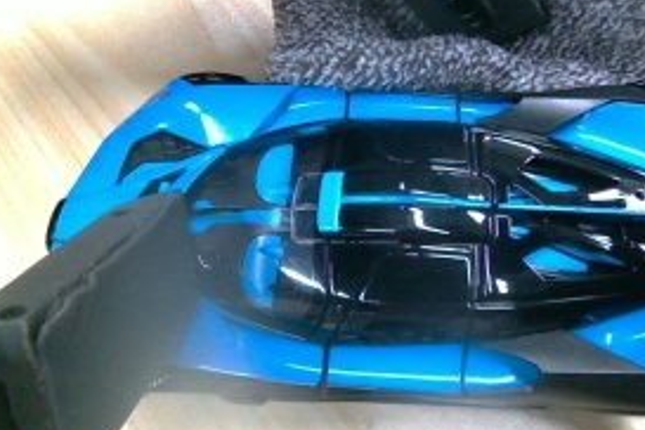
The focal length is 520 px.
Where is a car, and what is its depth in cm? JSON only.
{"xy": [447, 239], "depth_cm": 9.4}
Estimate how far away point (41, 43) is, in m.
0.15
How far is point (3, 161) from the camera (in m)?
0.14
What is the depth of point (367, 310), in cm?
9.4
